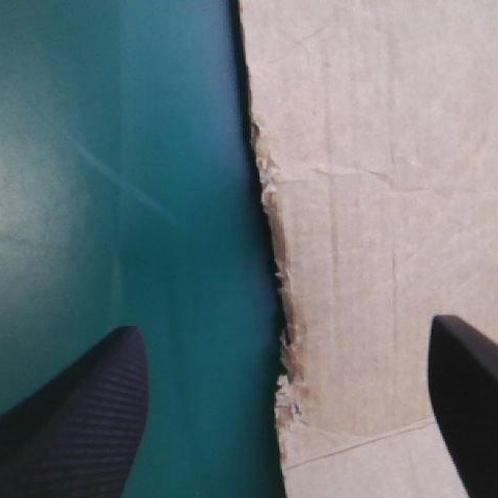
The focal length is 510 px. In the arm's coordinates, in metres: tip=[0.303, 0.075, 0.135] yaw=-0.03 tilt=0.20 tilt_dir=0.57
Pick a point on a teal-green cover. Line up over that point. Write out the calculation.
Teal-green cover: at (106, 204)
Where the gripper would land: (256, 273)
Gap right in the picture ≈ -0.047 m
Gap up in the picture ≈ 0.027 m
Picture right, in the arm's axes = (cos(yaw), sin(yaw)) = (cos(-0.03), sin(-0.03)) = (1.000, -0.030)
Picture up, in the arm's axes = (-sin(yaw), cos(yaw)) = (0.030, 1.000)
Move = gap right × picture right + gap up × picture up = -0.047 × (1.000, -0.030) + 0.027 × (0.030, 1.000) = (-0.046, 0.028) m
Goal = tip + move = (0.303, 0.075) + (-0.046, 0.028) = (0.257, 0.103) m
Length of the move = √((-0.046)² + 0.028²) = 0.054 m
Lined up already (within 0.02 m)? 0.054 ≥ 0.02, so no
